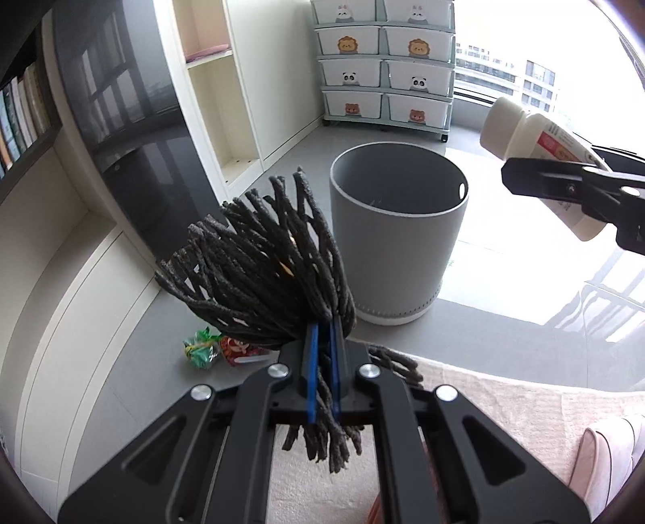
Query: is the grey round trash bin at pixel 395,233 more distant from the lens than point 376,328
Return JSON.
Result: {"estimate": false}
Query: Say which is nearer to the lens: point 250,452 or the green wrapper at pixel 200,349. Return JSON.
Result: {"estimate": "point 250,452"}
Query: How far does the beige rug at pixel 503,403 sit from the green wrapper at pixel 200,349, in m? Round it. Return JSON.
Result: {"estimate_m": 0.61}
Query: In three-dimensional space, how far apart are the grey round trash bin at pixel 395,233 and point 162,179, in m? Round it. Return JSON.
Result: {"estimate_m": 0.53}
Query: What is the direct line distance between point 299,61 and point 376,328, in m? Round it. Return JSON.
Result: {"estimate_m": 1.13}
Query: distance camera point 514,278
Give it in m. Round it. Return JSON.
Result: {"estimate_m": 0.51}
Query: What is the distance between point 290,55 and point 250,452, measured point to point, in m? Round it. Return JSON.
Result: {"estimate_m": 1.20}
